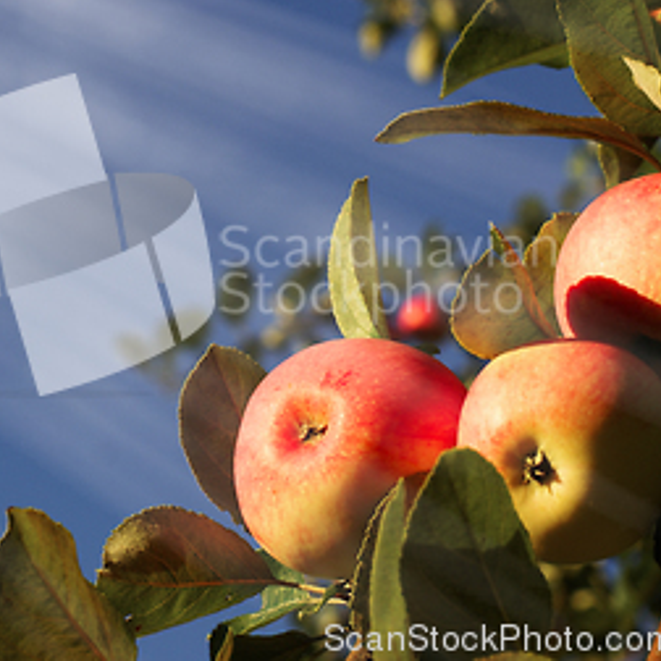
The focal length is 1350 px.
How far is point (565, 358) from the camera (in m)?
0.377
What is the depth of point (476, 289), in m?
0.422
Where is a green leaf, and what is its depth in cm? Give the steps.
Pixel: (507, 124)
Edges: (394, 119), (646, 148)
Apparent span = √((646 − 394)² + (148 − 119)²) = 254 px
Physical span ≈ 7.6 cm
Depth = focal length × physical span ÷ apparent span = 1350 × 7.6 ÷ 254 = 40.4 cm
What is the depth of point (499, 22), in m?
0.460
